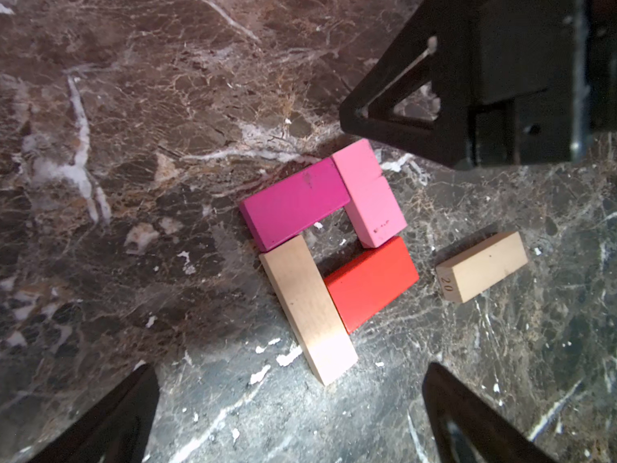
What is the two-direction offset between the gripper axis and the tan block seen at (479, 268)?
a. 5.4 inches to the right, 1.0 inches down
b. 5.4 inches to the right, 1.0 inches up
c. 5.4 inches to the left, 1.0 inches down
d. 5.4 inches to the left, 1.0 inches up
a. 5.4 inches to the right, 1.0 inches down
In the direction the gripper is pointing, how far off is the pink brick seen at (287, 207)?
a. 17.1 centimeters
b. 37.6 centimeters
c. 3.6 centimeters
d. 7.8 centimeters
d. 7.8 centimeters
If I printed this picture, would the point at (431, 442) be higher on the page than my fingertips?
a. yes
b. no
b. no
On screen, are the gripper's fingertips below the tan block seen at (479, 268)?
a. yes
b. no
a. yes
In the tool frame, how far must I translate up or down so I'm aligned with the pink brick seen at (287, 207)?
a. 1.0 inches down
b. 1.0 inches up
b. 1.0 inches up
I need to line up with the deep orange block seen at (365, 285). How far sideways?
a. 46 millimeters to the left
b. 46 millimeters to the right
b. 46 millimeters to the right
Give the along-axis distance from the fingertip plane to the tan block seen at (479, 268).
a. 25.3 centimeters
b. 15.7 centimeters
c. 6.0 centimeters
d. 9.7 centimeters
d. 9.7 centimeters
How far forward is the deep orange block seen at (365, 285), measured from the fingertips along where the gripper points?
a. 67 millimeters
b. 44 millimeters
a. 67 millimeters
